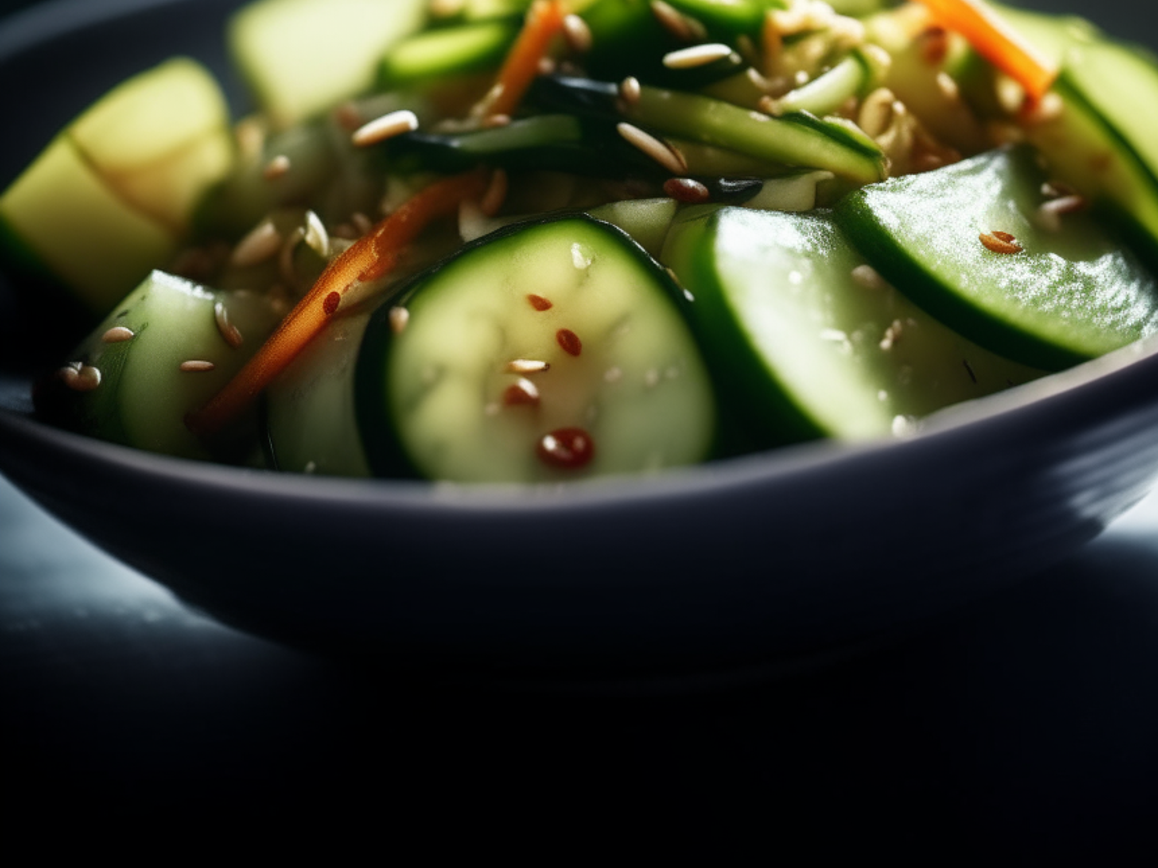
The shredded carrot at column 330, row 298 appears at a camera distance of 26 centimetres.
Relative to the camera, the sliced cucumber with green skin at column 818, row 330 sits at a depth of 23 centimetres.
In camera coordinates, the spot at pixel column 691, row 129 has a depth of 27 centimetres.
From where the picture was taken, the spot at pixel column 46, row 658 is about 27 centimetres away.
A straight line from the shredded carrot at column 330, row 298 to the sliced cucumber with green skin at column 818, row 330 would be 6 centimetres long.
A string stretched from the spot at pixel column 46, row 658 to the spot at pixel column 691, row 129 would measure 10 centimetres.
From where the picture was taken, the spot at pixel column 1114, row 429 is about 21 centimetres away.
